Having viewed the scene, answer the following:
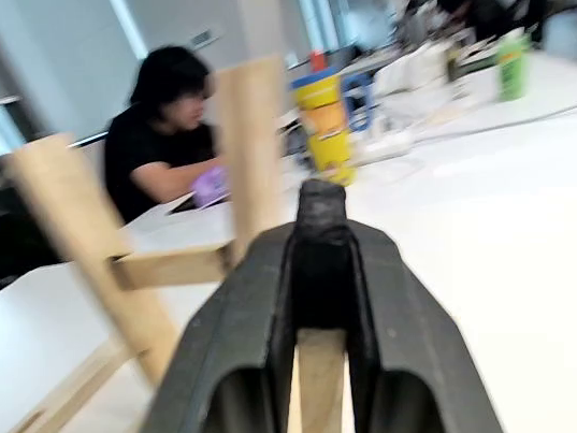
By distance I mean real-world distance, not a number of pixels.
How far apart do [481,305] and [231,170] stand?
0.807ft

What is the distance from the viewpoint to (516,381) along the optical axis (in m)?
0.209

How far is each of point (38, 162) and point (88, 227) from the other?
53 mm

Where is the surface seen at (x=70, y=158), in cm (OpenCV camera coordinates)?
(-15.9, -4.2, 25.2)

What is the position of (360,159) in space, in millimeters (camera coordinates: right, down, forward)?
(156, -123, 696)

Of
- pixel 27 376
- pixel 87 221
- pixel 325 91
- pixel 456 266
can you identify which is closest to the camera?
pixel 87 221

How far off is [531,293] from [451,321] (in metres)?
0.274

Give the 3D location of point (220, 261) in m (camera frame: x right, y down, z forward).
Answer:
(-0.043, 0.029, 0.210)

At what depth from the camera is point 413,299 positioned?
6.1 cm

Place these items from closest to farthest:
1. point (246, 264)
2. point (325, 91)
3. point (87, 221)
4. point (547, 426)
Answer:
1. point (246, 264)
2. point (547, 426)
3. point (87, 221)
4. point (325, 91)

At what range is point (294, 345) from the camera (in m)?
0.080

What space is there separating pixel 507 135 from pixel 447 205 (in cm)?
26.2

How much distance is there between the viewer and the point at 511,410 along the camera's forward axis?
0.195 m

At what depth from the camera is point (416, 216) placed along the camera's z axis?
0.440 m

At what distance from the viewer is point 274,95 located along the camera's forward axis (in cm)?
16.5

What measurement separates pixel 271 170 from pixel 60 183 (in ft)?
0.556

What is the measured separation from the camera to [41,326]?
1.761ft

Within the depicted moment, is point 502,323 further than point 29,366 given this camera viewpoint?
No

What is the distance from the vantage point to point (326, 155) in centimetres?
60.0

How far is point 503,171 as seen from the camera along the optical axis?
1.525 ft

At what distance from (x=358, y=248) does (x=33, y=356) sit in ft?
1.840

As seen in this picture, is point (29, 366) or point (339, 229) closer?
point (339, 229)

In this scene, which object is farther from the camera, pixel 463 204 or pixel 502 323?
pixel 463 204
